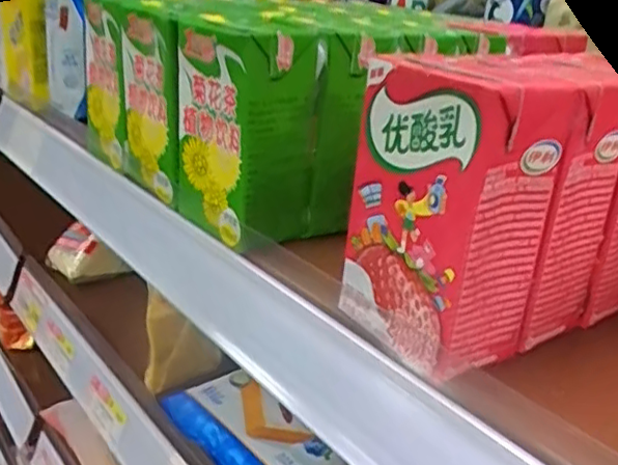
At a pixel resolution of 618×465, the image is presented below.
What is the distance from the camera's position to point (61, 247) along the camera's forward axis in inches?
25.27

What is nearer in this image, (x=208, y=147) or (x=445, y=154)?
(x=445, y=154)

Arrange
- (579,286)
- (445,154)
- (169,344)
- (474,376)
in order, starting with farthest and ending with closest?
(169,344) > (579,286) > (474,376) > (445,154)

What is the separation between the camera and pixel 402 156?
23.9cm

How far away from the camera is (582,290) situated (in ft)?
0.905

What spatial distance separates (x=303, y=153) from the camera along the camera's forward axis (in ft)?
1.075

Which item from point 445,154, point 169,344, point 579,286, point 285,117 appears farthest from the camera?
point 169,344

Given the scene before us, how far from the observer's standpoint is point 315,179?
33.9 cm

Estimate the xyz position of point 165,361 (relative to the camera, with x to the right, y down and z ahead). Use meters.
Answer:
(-0.108, 0.097, 0.500)

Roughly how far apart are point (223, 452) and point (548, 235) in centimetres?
26.4

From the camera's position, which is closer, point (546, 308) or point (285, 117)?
point (546, 308)

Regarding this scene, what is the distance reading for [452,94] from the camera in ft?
0.704

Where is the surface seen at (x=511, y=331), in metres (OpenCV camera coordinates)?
(0.077, 0.037, 0.251)

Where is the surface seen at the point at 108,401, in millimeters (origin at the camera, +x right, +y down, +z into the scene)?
(-152, 128, 504)

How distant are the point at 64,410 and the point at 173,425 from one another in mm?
324

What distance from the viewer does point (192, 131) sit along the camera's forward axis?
0.337 meters

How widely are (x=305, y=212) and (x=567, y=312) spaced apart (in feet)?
0.448

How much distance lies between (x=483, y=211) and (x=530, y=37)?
0.226 meters

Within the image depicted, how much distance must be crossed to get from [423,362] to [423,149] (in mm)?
77

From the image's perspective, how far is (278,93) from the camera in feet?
0.988

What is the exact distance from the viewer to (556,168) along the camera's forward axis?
230 mm

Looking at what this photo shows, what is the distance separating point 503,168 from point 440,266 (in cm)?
3.9

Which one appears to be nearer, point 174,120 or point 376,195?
point 376,195
